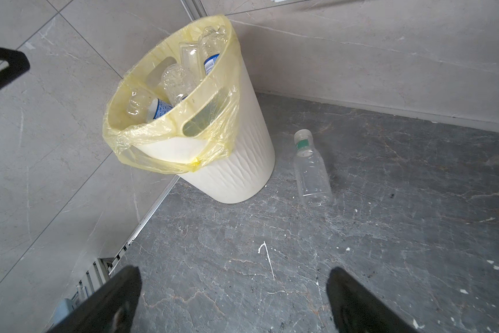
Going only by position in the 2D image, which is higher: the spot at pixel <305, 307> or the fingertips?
The fingertips.
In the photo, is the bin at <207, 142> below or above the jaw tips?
Above.
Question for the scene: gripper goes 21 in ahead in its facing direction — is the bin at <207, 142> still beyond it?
Nope.
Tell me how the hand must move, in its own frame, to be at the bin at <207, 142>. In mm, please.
Left: 37 mm, down: 21 mm and forward: 221 mm.
